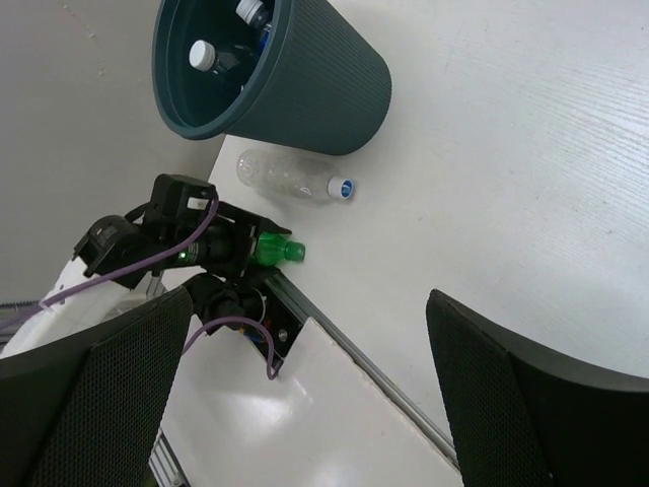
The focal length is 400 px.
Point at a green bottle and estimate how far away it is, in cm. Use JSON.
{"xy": [274, 249], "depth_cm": 63.1}
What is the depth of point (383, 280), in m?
0.550
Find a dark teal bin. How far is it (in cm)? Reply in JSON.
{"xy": [316, 95], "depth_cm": 43.6}
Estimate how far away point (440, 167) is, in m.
0.505
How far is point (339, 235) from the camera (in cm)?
60.1
